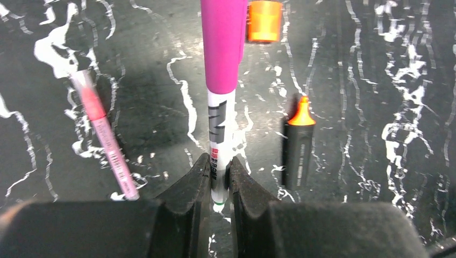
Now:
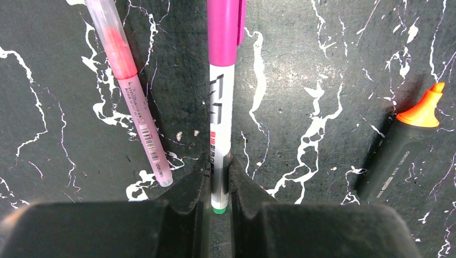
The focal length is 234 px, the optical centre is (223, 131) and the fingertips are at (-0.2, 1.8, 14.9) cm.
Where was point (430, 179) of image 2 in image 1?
[334, 166]
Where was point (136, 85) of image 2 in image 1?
[106, 123]
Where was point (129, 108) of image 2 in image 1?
[100, 141]
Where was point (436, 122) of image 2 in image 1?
[313, 121]
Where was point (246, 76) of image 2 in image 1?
[180, 109]
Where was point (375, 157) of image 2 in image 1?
[287, 154]
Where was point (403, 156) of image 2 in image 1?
[301, 148]
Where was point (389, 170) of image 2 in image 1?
[296, 160]
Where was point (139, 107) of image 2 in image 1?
[108, 138]
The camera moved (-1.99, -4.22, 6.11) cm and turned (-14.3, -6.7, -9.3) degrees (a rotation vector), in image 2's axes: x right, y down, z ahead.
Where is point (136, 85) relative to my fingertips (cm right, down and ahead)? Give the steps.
Same point in image 1: (106, 123)
Lens distortion: small
With the camera's turn undone = (106, 123) rotated by (14.3, 6.7, 9.3) degrees = (141, 48)
Shift in y = 48 - 85 = -37 px
Pixels from centre = 48 - 131 = -83 px
Depth = (focal length × move down - pixels from centre × move ahead) / shift = (234 × (-4.22) - (-83) × 6.11) / (-37) = (-987.48 - (-507.13)) / (-37) = -480.35 / (-37) = 13.0 cm
Right of the camera = (x - centre x) × depth / focal length = (136 - 223) × 13.0 / 234 = -4.8 cm
Down from the camera = (y - centre y) × depth / focal length = (85 - 131) × 13.0 / 234 = -2.6 cm
Offset = (right, down, depth) - fingertips = (-4.8, -2.6, 13.0) - (-0.2, 1.8, 14.9) = (-4.6, -4.4, -1.9) cm
Between the fingers? no
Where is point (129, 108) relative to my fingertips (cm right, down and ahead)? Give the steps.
Same point in image 1: (100, 141)
Lens distortion: small
With the camera's turn undone = (100, 141) rotated by (14.3, 6.7, 9.3) degrees = (135, 65)
Shift in y = 65 - 108 = -43 px
Pixels from centre = 65 - 131 = -66 px
Depth = (focal length × move down - pixels from centre × move ahead) / shift = (234 × (-4.22) - (-66) × 6.11) / (-43) = (-987.48 - (-403.26)) / (-43) = -584.22 / (-43) = 13.6 cm
Right of the camera = (x - centre x) × depth / focal length = (129 - 223) × 13.6 / 234 = -5.5 cm
Down from the camera = (y - centre y) × depth / focal length = (108 - 131) × 13.6 / 234 = -1.3 cm
Offset = (right, down, depth) - fingertips = (-5.5, -1.3, 13.6) - (-0.2, 1.8, 14.9) = (-5.3, -3.1, -1.3) cm
Between the fingers? no
